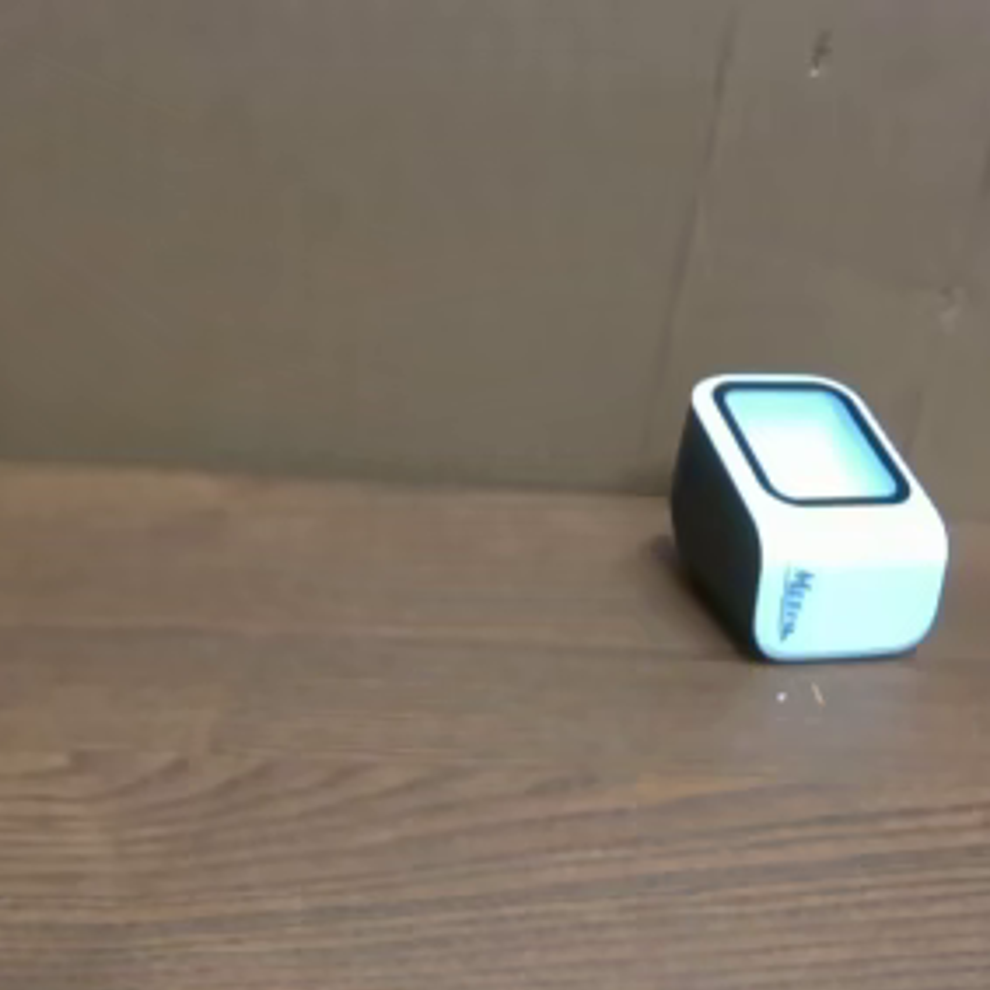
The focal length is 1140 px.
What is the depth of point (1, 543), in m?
0.529
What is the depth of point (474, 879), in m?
0.359
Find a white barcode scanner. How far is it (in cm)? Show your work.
Position in the image: (813, 540)
Opposite edges: (673, 517), (939, 517)
Span in the image = 939 - 673 = 266 px
Real span ≈ 11.7 cm
Distance = focal length × real span / span in the image = 1140 × 11.7 / 266 = 50.1 cm
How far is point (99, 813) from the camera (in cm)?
37.2
